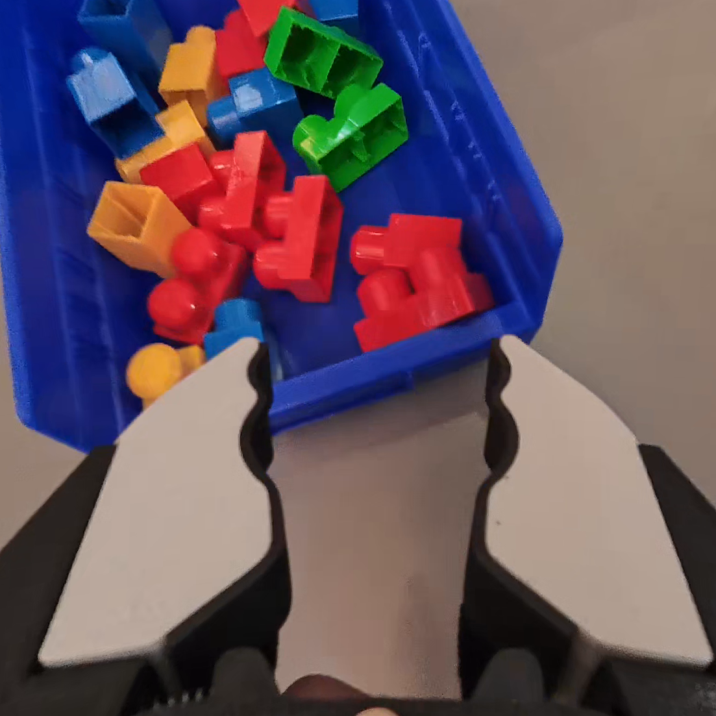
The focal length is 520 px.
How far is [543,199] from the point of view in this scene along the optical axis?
0.641ft

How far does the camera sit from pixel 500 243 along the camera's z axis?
24.2 centimetres

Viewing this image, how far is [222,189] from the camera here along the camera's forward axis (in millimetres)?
318

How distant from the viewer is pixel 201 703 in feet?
0.168

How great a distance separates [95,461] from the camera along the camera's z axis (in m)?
0.089

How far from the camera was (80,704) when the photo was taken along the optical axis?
0.182ft

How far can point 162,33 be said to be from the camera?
340 millimetres

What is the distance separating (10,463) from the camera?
31.1 cm

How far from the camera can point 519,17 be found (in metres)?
0.356
